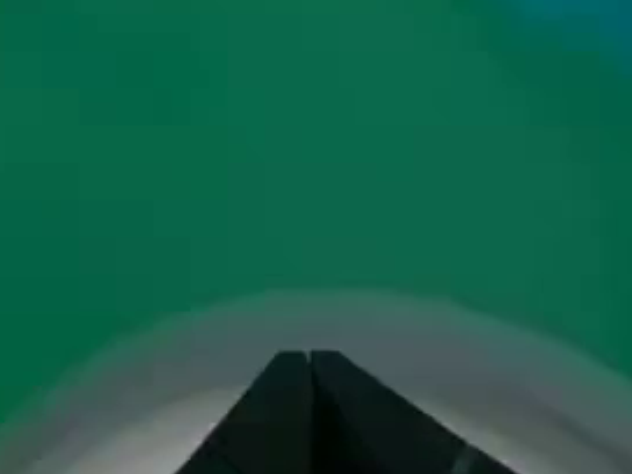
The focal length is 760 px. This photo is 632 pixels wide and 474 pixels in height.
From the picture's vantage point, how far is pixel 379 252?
0.24 meters

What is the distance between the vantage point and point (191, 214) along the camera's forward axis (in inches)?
9.86

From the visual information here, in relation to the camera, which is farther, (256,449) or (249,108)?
(249,108)

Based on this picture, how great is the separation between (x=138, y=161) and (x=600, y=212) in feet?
0.49

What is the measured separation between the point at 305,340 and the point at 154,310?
51 millimetres

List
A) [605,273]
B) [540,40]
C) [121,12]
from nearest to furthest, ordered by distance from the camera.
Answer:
[605,273]
[540,40]
[121,12]

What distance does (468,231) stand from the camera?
235 mm

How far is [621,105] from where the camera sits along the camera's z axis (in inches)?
9.49

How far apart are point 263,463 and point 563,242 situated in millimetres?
177

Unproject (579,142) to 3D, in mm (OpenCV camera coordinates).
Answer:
(79, -28, 239)

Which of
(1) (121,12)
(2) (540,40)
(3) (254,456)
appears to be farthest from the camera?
(1) (121,12)

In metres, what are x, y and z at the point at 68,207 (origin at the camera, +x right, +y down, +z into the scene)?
(-0.087, -0.010, 0.259)

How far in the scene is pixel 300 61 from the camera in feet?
0.87

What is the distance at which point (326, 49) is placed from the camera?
0.869 feet

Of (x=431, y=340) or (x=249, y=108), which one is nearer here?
(x=431, y=340)

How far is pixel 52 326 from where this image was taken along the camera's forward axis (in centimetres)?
24.4

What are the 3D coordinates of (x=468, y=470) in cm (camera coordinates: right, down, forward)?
(1.4, 2.1, 7.1)

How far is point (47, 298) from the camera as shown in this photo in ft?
0.81

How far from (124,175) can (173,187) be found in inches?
0.77

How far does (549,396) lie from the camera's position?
0.20 m

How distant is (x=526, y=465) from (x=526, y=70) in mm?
124

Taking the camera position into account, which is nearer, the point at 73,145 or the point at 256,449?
the point at 256,449
